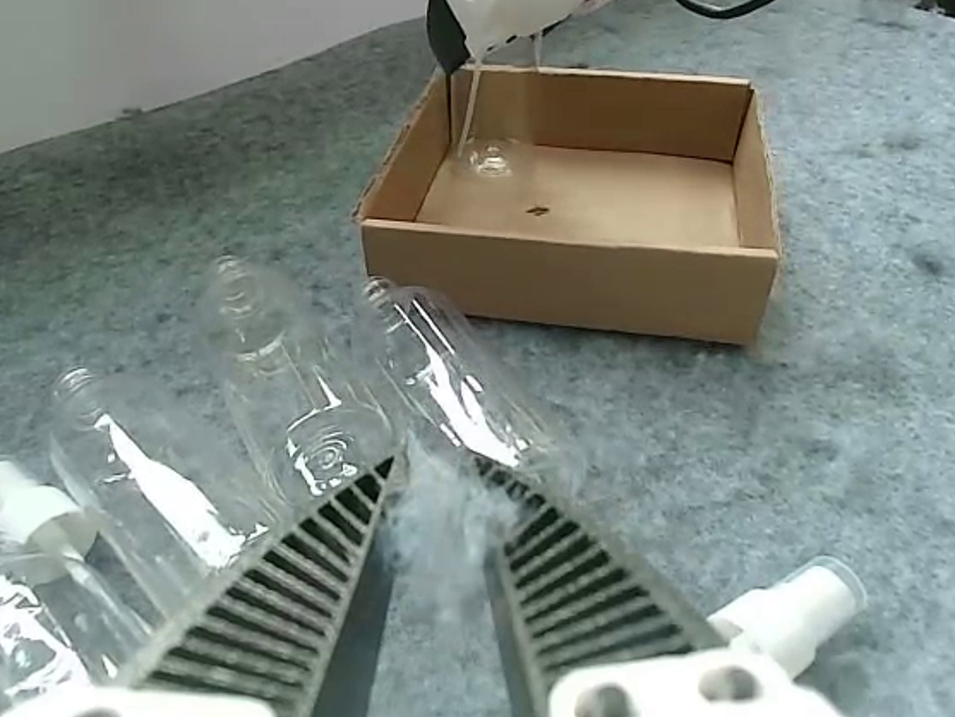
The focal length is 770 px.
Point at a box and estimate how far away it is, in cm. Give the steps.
Position in the image: (588, 289)
Edge pixels: (378, 173), (777, 216)
Apparent span = sqrt((777 - 378)^2 + (216 - 173)^2) = 401 px
Physical span: about 15.8 cm
Distance = focal length * physical span / apparent span = 770 * 15.8 / 401 = 30.3 cm
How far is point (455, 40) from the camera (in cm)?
29.8
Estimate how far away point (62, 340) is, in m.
0.308
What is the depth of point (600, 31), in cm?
53.2
